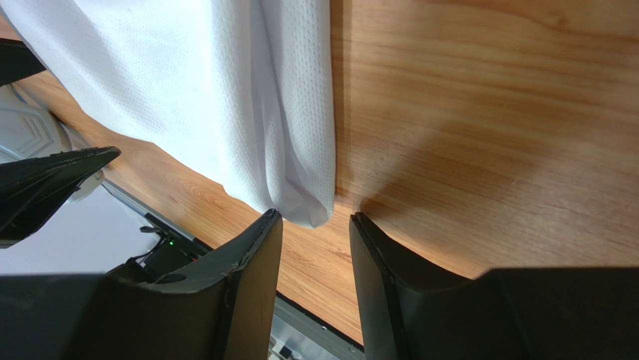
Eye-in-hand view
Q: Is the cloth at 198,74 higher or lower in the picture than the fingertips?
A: The cloth at 198,74 is higher in the picture.
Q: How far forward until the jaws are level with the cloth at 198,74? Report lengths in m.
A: 0.034 m more.
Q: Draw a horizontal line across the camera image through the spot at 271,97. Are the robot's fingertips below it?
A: Yes.
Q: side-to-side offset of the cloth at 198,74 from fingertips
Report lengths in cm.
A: My estimate is 4.7 cm to the left.
